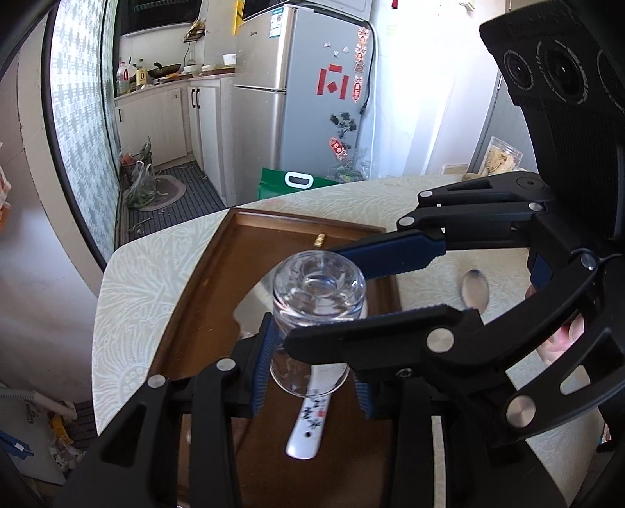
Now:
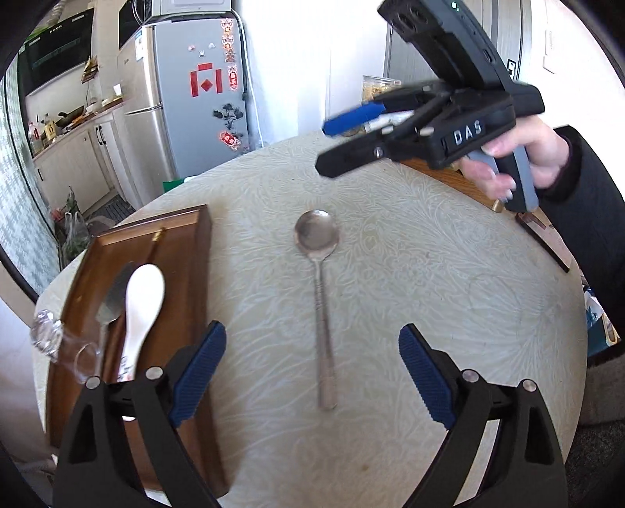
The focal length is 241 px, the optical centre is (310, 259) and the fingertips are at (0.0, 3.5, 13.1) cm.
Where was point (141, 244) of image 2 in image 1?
[293, 241]
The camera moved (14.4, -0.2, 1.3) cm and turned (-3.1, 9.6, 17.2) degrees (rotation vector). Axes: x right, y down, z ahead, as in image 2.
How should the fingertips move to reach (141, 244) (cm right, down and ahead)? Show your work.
Match in image 1: (293, 241)
Lens distortion: too large to triangulate
Depth ≈ 23.2 cm
Right of the camera ≈ -20.0 cm
Down from the camera ≈ -1.7 cm
From the fingertips = (right, down, depth) − fingertips = (-20.0, -1.7, 23.2) − (0.0, 3.5, 13.1) = (-20.0, -5.2, 10.1) cm
Would the fingertips close on that exact spot? no
